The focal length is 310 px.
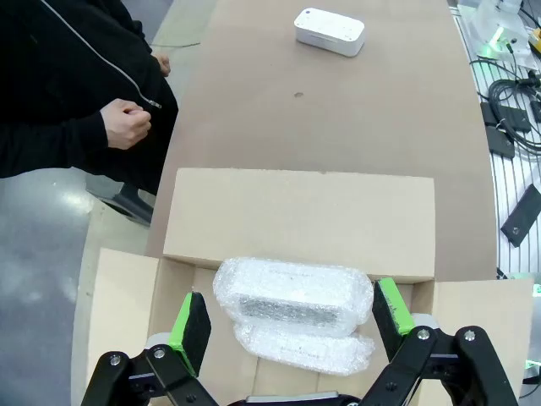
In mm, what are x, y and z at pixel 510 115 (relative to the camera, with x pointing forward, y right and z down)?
(571, 605, -229)

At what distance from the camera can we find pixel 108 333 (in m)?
0.378

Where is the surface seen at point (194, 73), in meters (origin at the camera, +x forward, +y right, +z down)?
(0.603, -0.161, -0.287)

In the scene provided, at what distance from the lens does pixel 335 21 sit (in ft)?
1.695

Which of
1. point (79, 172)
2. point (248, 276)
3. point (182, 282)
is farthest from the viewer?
point (79, 172)

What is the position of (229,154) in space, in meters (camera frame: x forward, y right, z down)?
(0.531, -0.071, -0.093)

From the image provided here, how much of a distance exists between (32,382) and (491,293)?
2.579 m

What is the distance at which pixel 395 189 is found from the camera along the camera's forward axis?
0.347 meters

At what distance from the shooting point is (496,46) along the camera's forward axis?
0.610 m

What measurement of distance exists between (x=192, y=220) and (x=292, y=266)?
0.478 feet

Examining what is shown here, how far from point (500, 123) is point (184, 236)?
72.7 cm

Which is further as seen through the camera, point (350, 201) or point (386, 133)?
point (386, 133)

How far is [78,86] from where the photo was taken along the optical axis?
0.471 meters

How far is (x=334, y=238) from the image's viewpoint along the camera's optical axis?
348 millimetres

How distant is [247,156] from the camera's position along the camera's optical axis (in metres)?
0.523

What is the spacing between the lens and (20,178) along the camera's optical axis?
193.5 centimetres

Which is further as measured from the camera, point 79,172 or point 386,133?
point 79,172

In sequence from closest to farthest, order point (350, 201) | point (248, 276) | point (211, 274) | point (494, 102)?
point (248, 276)
point (350, 201)
point (211, 274)
point (494, 102)

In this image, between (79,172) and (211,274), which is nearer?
(211,274)

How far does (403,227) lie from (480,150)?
270mm

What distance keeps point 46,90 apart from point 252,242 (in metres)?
0.460

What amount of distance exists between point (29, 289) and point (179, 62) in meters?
1.922

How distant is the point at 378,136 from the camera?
0.487 m
